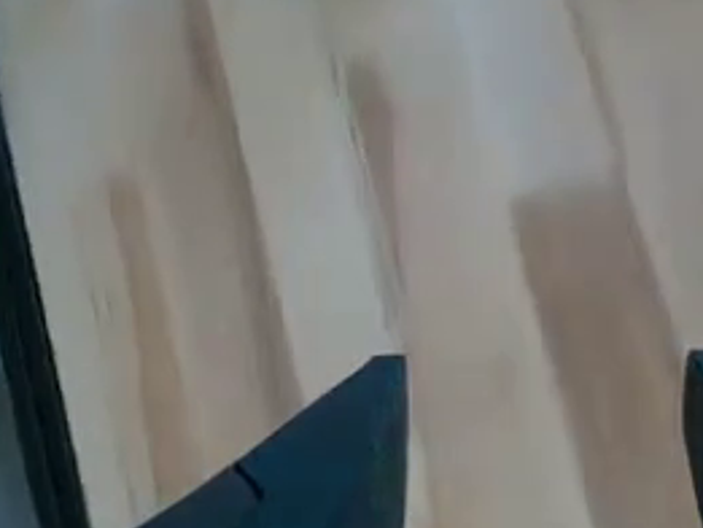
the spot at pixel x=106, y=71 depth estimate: 34.8 cm
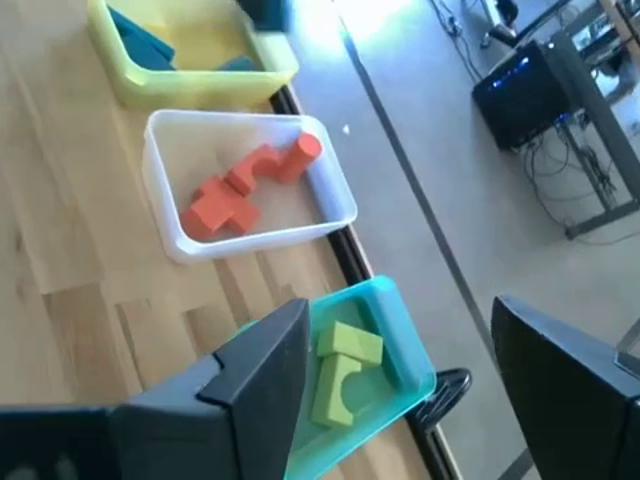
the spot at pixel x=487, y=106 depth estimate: 274.5 cm
